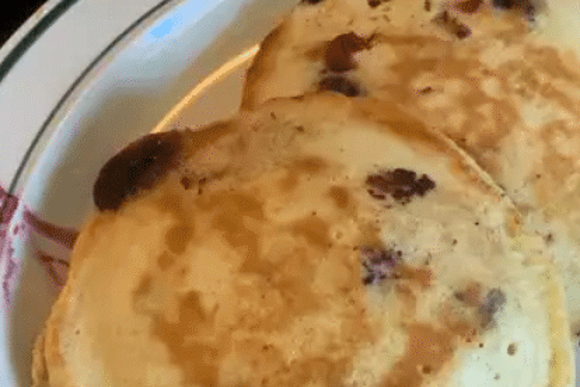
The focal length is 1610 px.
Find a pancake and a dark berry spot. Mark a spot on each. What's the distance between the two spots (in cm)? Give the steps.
Pancake: at (303, 351), depth: about 37.0 cm
Dark berry spot: at (136, 168), depth: about 40.1 cm
Gap across the image: about 6.1 cm
Depth gap = 40.1 - 37.0 = 3.1 cm
Straight-line distance = sqrt(gap across the image^2 + depth gap^2) = sqrt(6.1^2 + 3.1^2) = 6.8 cm
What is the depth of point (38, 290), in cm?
42.1
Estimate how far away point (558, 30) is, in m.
0.414
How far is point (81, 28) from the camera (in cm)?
44.9
